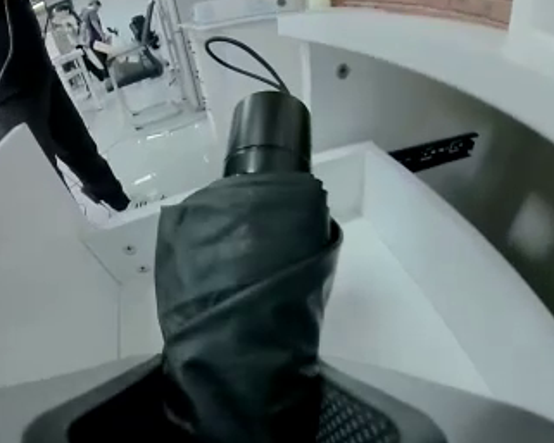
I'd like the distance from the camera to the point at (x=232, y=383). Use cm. 7.4cm
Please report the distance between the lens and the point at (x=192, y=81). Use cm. 179.7cm
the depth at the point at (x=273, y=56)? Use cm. 66.2cm
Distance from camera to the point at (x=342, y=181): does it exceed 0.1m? yep
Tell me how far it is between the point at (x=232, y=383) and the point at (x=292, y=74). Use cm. 80.3cm
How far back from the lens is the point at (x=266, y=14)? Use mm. 573mm
